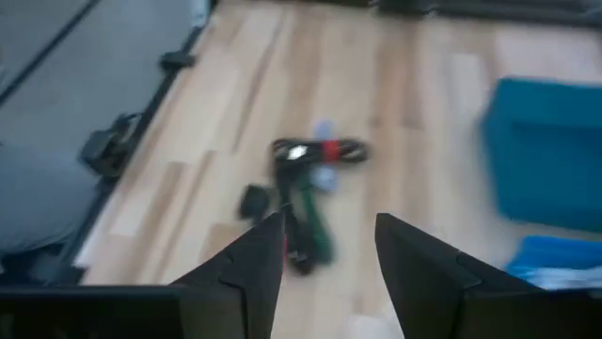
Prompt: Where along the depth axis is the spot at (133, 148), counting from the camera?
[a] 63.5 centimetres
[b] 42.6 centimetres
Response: [b]

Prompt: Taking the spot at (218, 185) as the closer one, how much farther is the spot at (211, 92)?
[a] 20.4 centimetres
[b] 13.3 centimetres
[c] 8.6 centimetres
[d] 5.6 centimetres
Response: [c]

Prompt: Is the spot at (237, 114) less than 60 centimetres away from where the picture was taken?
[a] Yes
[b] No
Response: [a]

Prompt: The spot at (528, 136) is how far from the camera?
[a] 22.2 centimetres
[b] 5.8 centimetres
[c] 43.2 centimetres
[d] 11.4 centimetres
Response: [c]

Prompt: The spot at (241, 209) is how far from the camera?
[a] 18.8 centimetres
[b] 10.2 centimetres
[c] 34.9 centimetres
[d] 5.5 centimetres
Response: [c]

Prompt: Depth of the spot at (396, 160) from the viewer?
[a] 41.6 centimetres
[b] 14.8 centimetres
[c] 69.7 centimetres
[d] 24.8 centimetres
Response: [a]

